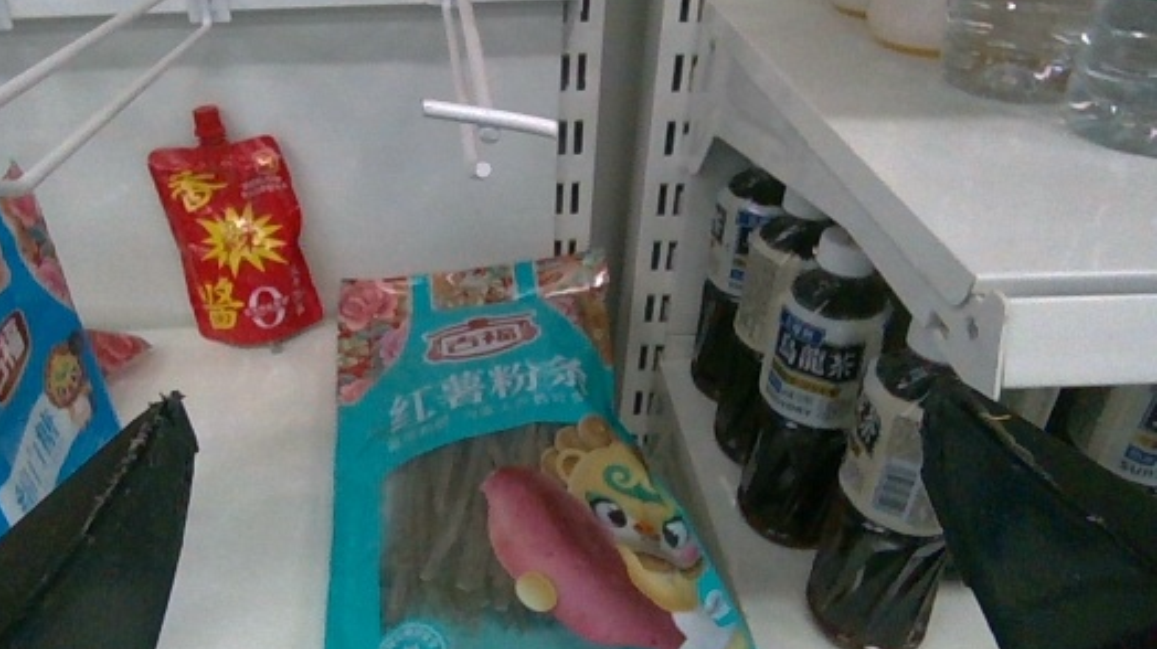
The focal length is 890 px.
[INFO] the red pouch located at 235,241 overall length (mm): 176
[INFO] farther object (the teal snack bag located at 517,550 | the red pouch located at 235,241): red pouch
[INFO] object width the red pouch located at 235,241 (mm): 91
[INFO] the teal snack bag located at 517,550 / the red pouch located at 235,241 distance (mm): 309
